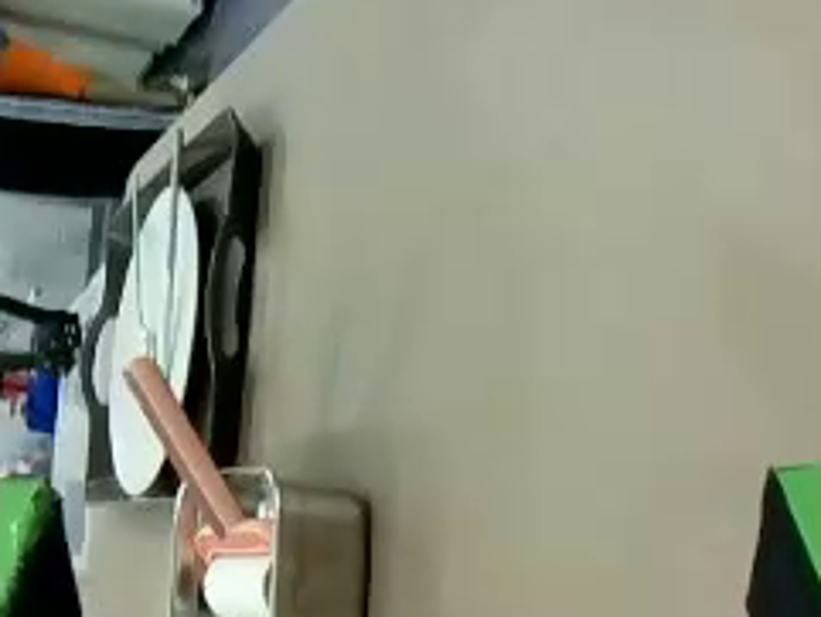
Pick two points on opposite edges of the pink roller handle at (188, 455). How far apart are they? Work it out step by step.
Actual span ≈ 11.0 cm
Opposite edges: (133, 360), (232, 531)
Apparent span = √((232 − 133)² + (531 − 360)²) = 198 px
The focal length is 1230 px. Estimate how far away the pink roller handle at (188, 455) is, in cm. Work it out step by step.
Depth = focal length × actual span ÷ apparent span = 1230 × 11.0 ÷ 198 = 68.3 cm
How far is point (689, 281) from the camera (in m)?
0.432
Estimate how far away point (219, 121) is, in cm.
95.4
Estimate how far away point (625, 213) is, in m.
0.473
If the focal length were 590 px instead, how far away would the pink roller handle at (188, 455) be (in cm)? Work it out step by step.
Depth = focal length × actual span ÷ apparent span = 590 × 11.0 ÷ 198 = 32.8 cm
